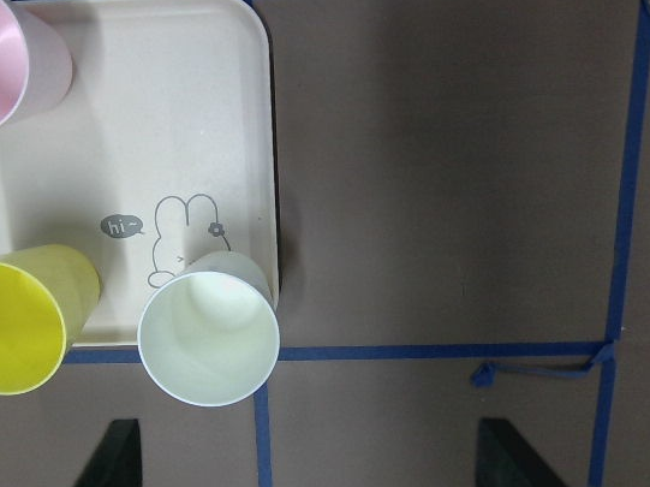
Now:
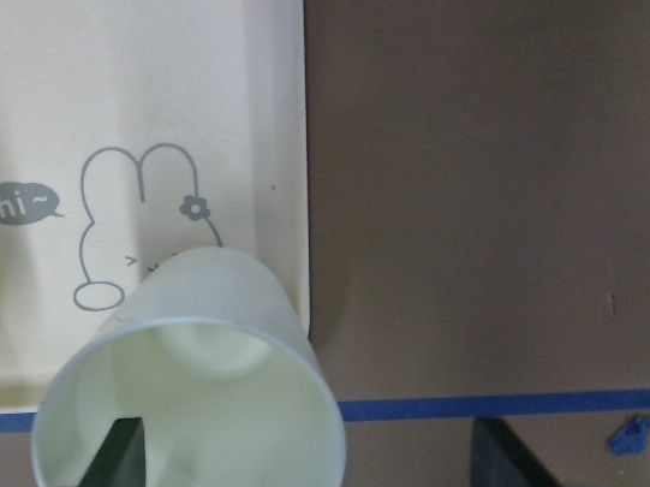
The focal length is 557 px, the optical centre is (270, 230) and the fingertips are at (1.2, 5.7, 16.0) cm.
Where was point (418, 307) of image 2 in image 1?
[344, 291]
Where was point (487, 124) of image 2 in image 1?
[377, 185]
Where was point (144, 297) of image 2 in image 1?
[187, 272]
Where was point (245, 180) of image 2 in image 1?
[244, 215]
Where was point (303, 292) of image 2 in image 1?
[275, 278]
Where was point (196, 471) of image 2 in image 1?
[214, 366]
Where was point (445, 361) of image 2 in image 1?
[362, 323]
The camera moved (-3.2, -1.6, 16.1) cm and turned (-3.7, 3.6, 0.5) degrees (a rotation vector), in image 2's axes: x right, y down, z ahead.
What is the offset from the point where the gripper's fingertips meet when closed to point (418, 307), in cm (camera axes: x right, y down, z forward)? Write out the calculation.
Match in image 1: (344, 291)
Lens distortion: small
Without the rotation = (344, 291) rotated by (3.7, -3.6, -0.5) degrees = (309, 254)
Shift in x = 309 - 418 = -109 px
Pixels from centre = 309 - 270 = 39 px
Depth = (focal length · move right - pixels from centre · move ahead) / shift = (557 · (-3.2) - 39 · 16.1) / (-109) = (-1782.4 - 627.9) / (-109) = -2410.3 / (-109) = 22.1 cm
Right of the camera = (x - centre x) · depth / focal length = (418 - 270) · 22.1 / 557 = 5.9 cm
Down from the camera = (y - centre y) · depth / focal length = (307 - 230) · 22.1 / 557 = 3.1 cm
From the fingertips = (right, down, depth) - fingertips = (5.9, 3.1, 22.1) - (1.2, 5.7, 16.0) = (4.7, -2.6, 6.1) cm
If I closed now, would that point be between the fingertips? no
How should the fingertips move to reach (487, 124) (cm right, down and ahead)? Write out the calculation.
Match in image 1: (377, 185)
Lens distortion: small
Without the rotation = (377, 185) rotated by (3.7, -3.6, -0.5) degrees = (341, 148)
Shift in x = 341 - 487 = -146 px
Pixels from centre = 341 - 270 = 71 px
Depth = (focal length · move right - pixels from centre · move ahead) / shift = (557 · (-3.2) - 71 · 16.1) / (-146) = (-1782.4 - 1143.1) / (-146) = -2925.5 / (-146) = 20.0 cm
Right of the camera = (x - centre x) · depth / focal length = (487 - 270) · 20.0 / 557 = 7.8 cm
Down from the camera = (y - centre y) · depth / focal length = (124 - 230) · 20.0 / 557 = -3.8 cm
From the fingertips = (right, down, depth) - fingertips = (7.8, -3.8, 20.0) - (1.2, 5.7, 16.0) = (6.6, -9.5, 4.0) cm
If I closed now, would that point be between the fingertips? no
